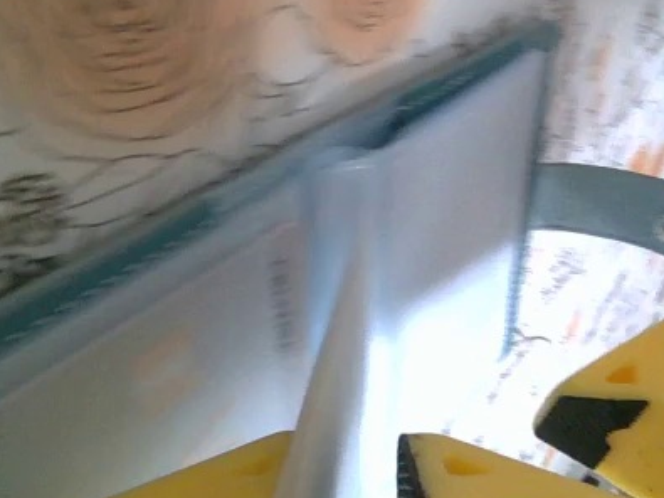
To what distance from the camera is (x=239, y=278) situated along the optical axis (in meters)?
0.09

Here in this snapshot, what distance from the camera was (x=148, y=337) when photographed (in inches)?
3.24

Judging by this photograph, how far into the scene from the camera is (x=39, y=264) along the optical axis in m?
0.08

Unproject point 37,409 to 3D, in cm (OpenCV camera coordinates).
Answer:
(-3.2, 1.8, 7.3)

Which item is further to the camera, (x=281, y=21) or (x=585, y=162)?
(x=585, y=162)

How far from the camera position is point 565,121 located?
0.625 ft

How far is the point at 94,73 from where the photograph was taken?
2.84 inches

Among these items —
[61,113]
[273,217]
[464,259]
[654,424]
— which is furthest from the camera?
[464,259]

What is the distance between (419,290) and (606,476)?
5.3 centimetres

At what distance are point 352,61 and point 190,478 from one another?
66 mm

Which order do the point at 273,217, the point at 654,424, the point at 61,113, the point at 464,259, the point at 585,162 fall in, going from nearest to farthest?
the point at 61,113 < the point at 273,217 < the point at 654,424 < the point at 464,259 < the point at 585,162

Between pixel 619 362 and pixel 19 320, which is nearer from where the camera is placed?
pixel 19 320

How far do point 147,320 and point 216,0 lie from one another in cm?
4.0

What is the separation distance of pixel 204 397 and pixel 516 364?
0.17 m

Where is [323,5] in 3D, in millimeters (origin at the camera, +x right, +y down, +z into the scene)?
(-1, -36, 95)

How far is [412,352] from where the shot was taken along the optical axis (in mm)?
151

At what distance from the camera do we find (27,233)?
7.3cm

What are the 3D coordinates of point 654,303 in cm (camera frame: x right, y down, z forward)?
(23.4, 3.9, 46.8)

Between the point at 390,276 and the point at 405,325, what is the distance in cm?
1.8

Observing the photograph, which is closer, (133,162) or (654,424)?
(133,162)

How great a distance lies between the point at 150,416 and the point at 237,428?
0.81 inches

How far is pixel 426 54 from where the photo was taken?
12.1 cm

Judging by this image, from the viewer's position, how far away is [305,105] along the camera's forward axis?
10.0cm
